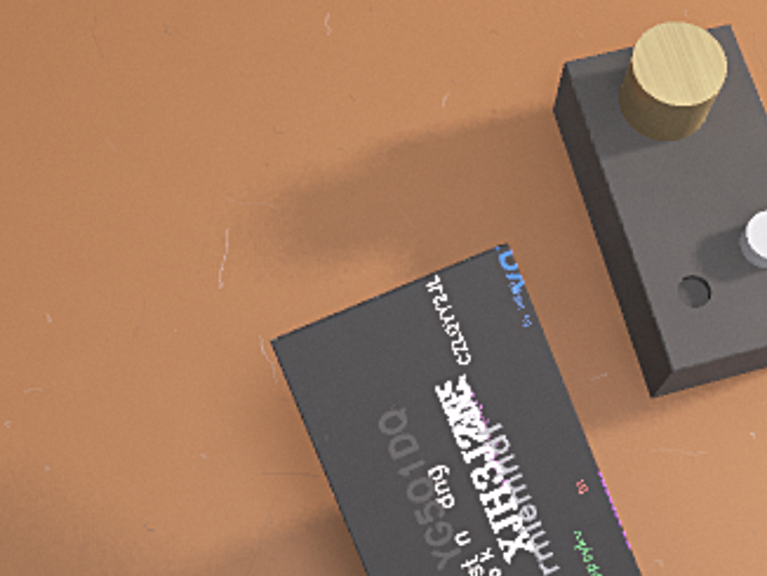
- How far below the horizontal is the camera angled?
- 71°
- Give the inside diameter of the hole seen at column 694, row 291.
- 0.4 inches
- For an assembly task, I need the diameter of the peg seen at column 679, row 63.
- 1.1 inches
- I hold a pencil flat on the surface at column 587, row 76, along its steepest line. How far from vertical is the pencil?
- 89°
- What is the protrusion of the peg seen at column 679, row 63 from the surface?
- 1.0 inches
